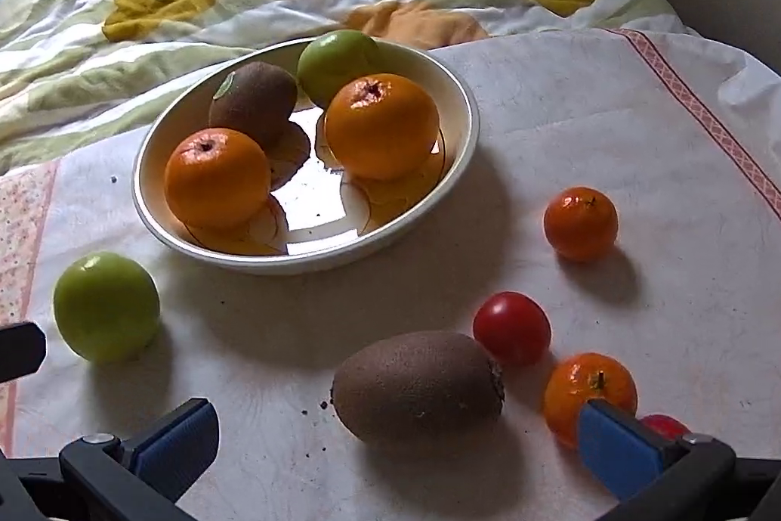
**In OpenGL-style texture coordinates with v = 0 at the bottom of the image, which has the smaller v, the kiwi located at x=421, y=384 or the large green fruit located at x=106, y=302?
1: the kiwi
2: the large green fruit**
1: the kiwi

**Suppose the image is rotated 180 degrees. Which of the large green fruit located at x=106, y=302 or the kiwi located at x=421, y=384 would end up nearer the bottom edge?
1: the large green fruit
2: the kiwi**
1: the large green fruit

**Which vertical edge of the frame is not the closest one to the large green fruit located at x=106, y=302, left or right?
1: right
2: left**
1: right

**If a tool must reach the large green fruit located at x=106, y=302 from the side not facing the kiwi located at x=421, y=384, is that left or right, from the camera's view?
1: left
2: right**
1: left

